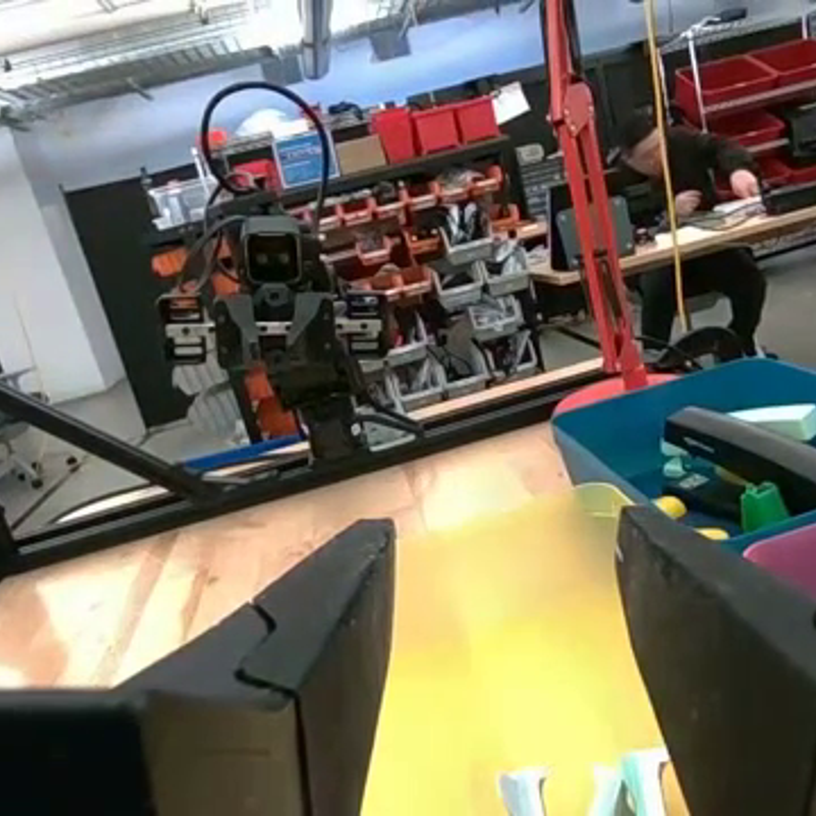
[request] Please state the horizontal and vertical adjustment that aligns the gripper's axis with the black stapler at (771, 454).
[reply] 196 mm to the right; 127 mm down.
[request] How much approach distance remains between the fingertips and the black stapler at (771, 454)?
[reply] 317 mm.
